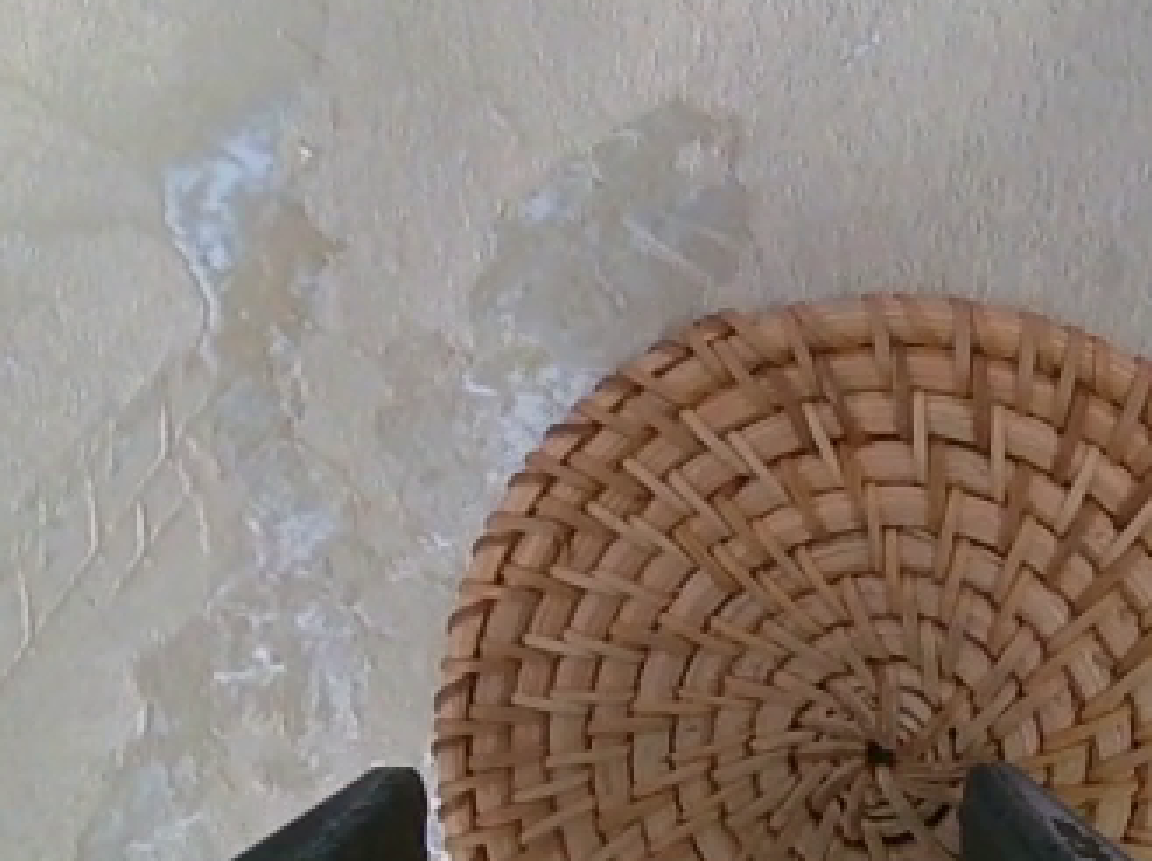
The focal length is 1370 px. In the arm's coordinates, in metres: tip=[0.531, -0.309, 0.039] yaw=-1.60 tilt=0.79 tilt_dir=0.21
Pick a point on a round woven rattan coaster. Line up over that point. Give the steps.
Round woven rattan coaster: at (908, 747)
Spot straight below the gripper: (708, 783)
Offset right in the picture ≈ 0.022 m
Offset up in the picture ≈ 0.006 m
Picture right, in the arm's axes = (cos(yaw), sin(yaw)) = (cos(-1.60), sin(-1.60)) = (-0.029, -1.000)
Picture up, in the arm's axes = (-sin(yaw), cos(yaw)) = (1.000, -0.029)
Move = offset right × picture right + offset up × picture up = 0.022 × (-0.029, -1.000) + 0.006 × (1.000, -0.029) = (0.005, -0.022) m
Target = tip + move = (0.531, -0.309) + (0.005, -0.022) = (0.536, -0.331) m
Length of the move = √(0.005² + (-0.022)²) = 0.023 m
Lined up before moving (within 0.02 m)? 0.023 ≥ 0.02, so no
